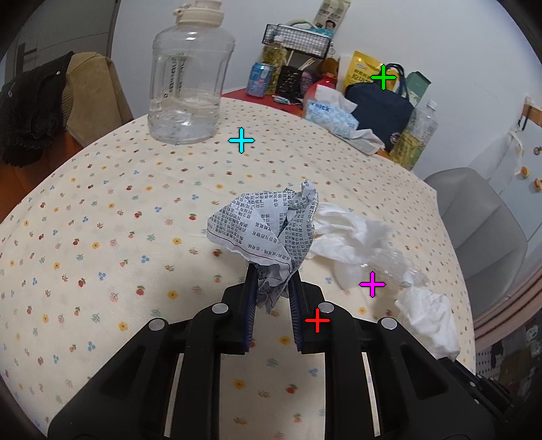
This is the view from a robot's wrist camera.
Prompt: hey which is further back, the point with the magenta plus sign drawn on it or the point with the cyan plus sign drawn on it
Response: the point with the cyan plus sign drawn on it

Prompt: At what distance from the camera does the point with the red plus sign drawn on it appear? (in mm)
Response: 74 mm

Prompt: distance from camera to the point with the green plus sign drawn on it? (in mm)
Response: 552 mm

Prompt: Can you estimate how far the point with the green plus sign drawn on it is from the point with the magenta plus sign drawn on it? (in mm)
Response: 744 mm

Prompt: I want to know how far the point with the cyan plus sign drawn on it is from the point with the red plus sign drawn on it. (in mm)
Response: 315 mm

